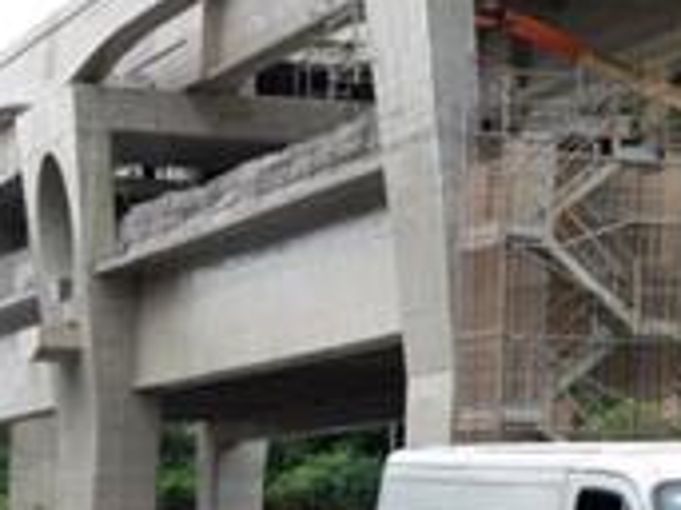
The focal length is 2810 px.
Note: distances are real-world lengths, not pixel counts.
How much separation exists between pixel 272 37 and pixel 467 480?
43.3 m

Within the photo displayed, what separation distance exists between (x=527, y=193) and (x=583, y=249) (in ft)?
4.21

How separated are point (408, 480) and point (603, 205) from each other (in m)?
32.1

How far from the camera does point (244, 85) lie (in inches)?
2478

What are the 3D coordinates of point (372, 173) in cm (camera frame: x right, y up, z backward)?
(57, 144, -4975)

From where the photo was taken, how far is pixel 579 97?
4786cm

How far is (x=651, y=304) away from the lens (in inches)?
1754

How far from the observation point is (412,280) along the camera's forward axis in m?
46.6

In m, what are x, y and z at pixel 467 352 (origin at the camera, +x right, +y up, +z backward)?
(2.04, -1.56, -44.97)

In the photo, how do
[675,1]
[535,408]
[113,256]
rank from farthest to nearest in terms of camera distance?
[113,256] > [675,1] > [535,408]

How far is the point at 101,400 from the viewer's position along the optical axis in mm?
66684

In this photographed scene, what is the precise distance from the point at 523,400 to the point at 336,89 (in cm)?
2227

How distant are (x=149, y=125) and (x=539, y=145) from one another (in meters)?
20.7

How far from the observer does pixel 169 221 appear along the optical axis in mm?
61402

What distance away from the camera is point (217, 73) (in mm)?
59274

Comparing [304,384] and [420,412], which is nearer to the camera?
[420,412]

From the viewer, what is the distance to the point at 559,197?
44.3 m

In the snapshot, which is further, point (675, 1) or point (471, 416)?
point (675, 1)

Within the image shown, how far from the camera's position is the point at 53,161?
6651 cm

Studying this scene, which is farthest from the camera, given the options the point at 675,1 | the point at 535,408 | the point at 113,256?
the point at 113,256

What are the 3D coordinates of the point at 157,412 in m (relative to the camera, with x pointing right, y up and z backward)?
(-4.37, -3.77, -67.84)

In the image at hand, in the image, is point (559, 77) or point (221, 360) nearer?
point (559, 77)

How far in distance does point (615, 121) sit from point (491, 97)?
4.58 m
